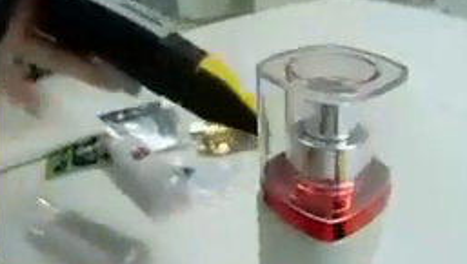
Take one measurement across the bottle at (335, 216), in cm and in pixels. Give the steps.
Actual size ~ 4.2 cm
Edge pixels: (258, 216), (382, 216)
Size in the image = 382 - 258 = 124 px
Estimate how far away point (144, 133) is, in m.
0.420
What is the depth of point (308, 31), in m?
0.761
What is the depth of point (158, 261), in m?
0.265
